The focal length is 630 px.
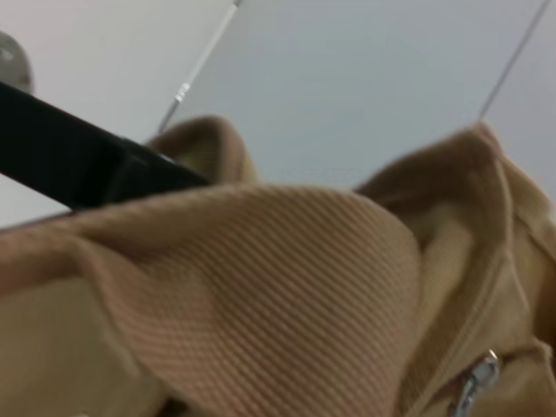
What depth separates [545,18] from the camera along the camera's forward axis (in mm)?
611

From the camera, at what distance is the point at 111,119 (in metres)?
0.761

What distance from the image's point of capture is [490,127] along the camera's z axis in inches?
23.58

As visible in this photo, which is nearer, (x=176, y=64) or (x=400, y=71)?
(x=400, y=71)

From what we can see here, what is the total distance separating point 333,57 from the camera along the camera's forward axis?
73.4 cm

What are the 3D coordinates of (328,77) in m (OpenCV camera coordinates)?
(0.058, -0.152, 0.726)

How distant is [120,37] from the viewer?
736 mm

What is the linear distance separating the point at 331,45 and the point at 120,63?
0.246 m

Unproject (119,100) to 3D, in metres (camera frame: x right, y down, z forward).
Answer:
(-0.187, -0.128, 0.759)

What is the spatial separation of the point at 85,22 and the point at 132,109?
4.42 inches

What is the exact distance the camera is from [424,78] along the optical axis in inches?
25.91

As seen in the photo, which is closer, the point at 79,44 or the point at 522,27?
the point at 522,27

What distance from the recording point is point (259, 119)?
2.481 ft

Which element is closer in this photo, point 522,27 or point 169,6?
point 522,27

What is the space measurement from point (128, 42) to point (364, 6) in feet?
0.910

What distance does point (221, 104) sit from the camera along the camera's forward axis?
79.7cm

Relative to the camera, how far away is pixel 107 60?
73.5cm

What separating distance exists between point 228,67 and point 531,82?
1.245 ft

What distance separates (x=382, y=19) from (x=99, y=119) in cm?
34.8

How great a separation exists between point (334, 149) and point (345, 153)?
0.051ft

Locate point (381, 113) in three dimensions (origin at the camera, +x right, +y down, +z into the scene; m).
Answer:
(0.111, -0.102, 0.671)
